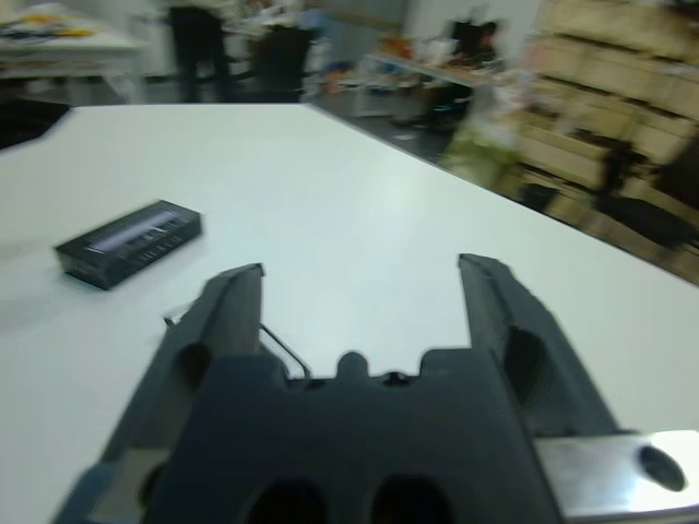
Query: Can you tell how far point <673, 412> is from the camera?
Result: 27.3 cm
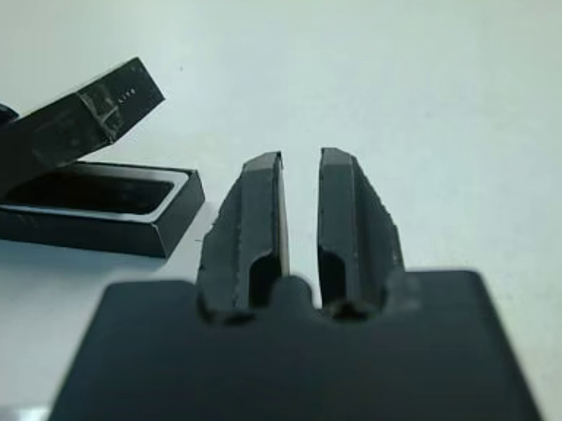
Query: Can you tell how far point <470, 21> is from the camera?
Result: 44.7 cm
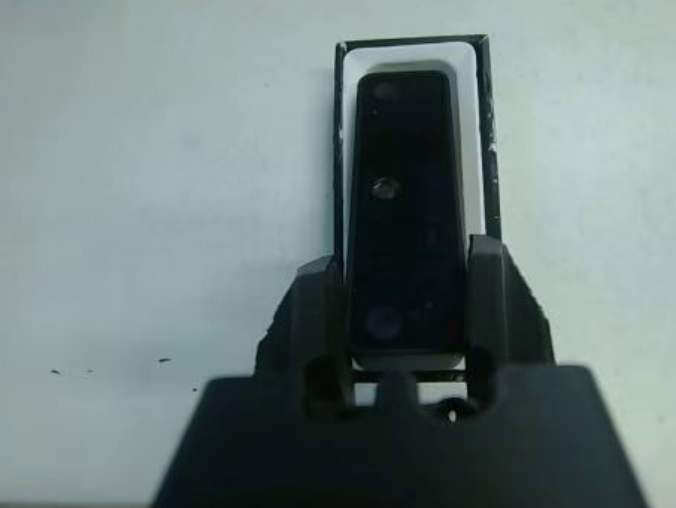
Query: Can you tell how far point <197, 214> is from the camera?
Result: 16.9 cm
